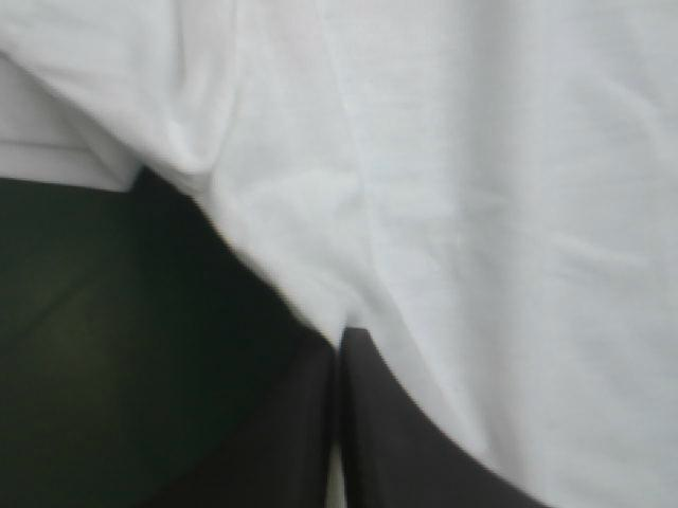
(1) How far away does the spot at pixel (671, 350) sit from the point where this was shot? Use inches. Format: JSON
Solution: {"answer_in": 6.7}
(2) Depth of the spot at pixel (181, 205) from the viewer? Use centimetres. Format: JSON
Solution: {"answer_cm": 14.4}
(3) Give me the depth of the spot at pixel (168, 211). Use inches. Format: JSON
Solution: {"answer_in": 5.7}
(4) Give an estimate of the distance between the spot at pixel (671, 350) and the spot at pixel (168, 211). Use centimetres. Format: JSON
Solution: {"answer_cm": 16.1}
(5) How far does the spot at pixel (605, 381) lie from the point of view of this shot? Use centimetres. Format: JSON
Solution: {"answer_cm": 16.8}
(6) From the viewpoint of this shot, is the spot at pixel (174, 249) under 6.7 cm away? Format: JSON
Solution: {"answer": false}
